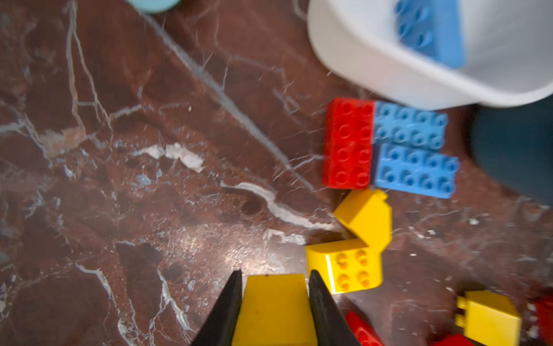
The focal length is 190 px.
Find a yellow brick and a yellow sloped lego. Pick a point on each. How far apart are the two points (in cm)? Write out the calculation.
Yellow brick: pixel (363, 213), depth: about 13.9 cm
Yellow sloped lego: pixel (275, 317), depth: about 7.3 cm
Offset in the image plane: about 6.8 cm
Depth offset = 13.9 - 7.3 = 6.6 cm
Total distance = sqrt(offset in the image plane^2 + depth offset^2) = sqrt(6.8^2 + 6.6^2) = 9.5 cm
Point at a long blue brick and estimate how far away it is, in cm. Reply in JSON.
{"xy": [413, 171], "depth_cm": 15.3}
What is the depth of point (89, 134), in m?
0.151
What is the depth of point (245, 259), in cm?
16.5
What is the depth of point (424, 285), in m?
0.179
